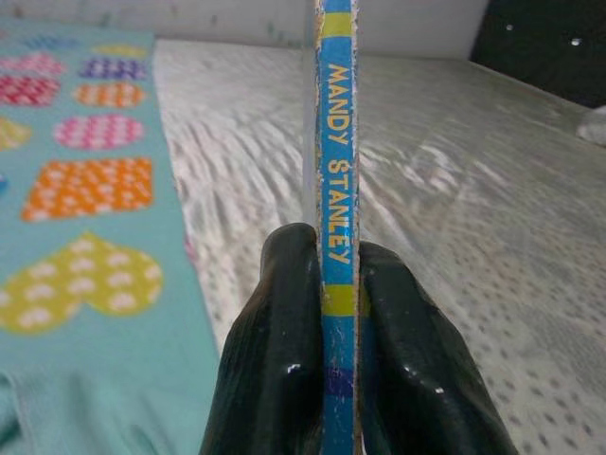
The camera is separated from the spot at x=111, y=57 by 35.1 inches.
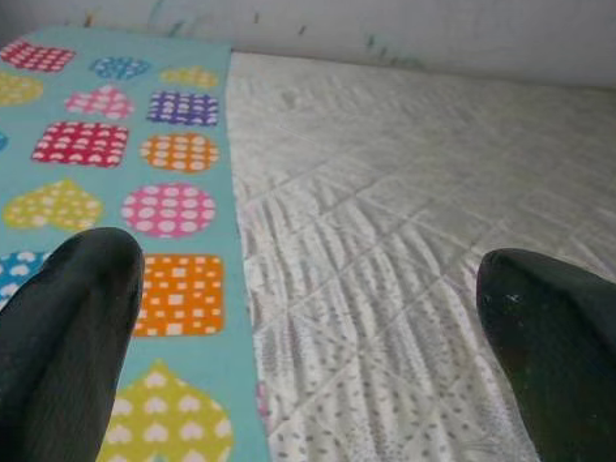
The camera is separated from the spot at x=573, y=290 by 3.1 inches.
